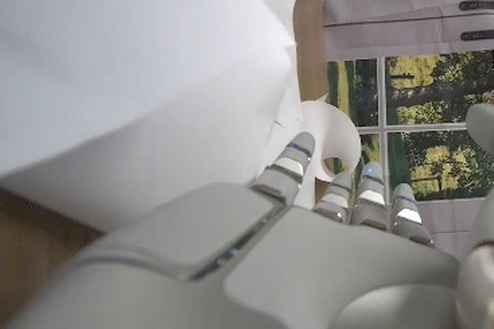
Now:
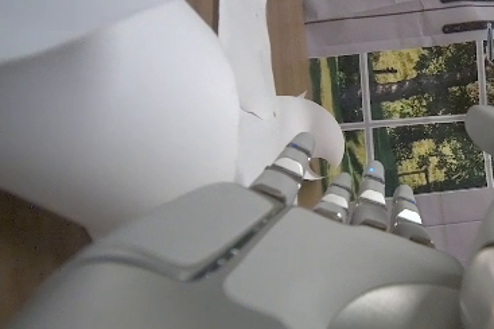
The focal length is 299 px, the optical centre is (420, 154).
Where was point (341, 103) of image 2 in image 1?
[357, 106]
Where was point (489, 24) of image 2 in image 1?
out of view
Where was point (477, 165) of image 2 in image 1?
[490, 174]
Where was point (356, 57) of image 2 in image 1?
[373, 61]
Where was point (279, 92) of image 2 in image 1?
[302, 97]
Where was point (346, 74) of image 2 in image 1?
[363, 78]
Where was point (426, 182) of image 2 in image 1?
[438, 189]
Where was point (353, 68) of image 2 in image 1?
[370, 72]
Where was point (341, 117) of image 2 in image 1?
[356, 121]
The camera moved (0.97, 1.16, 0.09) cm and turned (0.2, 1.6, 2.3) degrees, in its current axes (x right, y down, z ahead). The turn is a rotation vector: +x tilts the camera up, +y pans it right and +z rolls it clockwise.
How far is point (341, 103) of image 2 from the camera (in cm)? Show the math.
Same point in image 1: (357, 106)
Lens distortion: small
Without the rotation = (357, 106) rotated by (-0.2, -1.6, -2.3) degrees = (346, 110)
Shift in y = 110 − 103 = 7 px, too small to triangulate
Depth by eye ≈ 50.8 cm
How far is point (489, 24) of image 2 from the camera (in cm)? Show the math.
Same point in image 1: out of view, so can't triangulate
Depth by eye ≈ 51.2 cm
